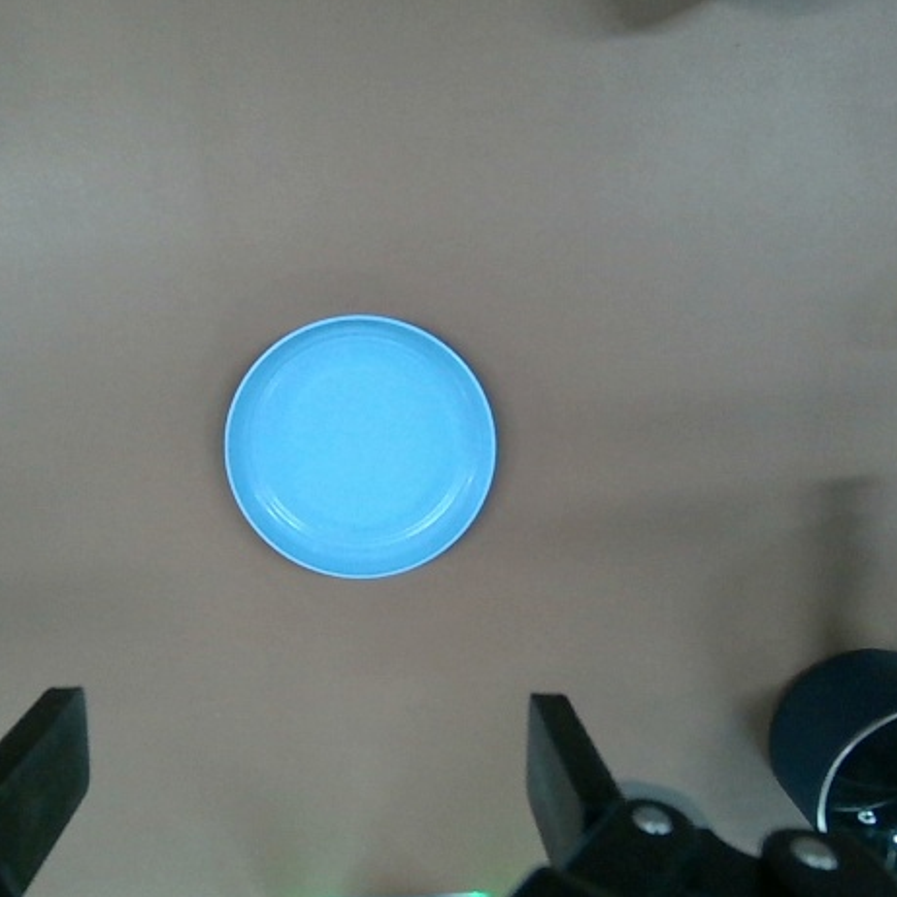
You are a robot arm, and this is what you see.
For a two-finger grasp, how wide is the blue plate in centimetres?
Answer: Approx. 19.8 centimetres
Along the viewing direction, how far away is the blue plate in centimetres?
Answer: Approx. 56.8 centimetres
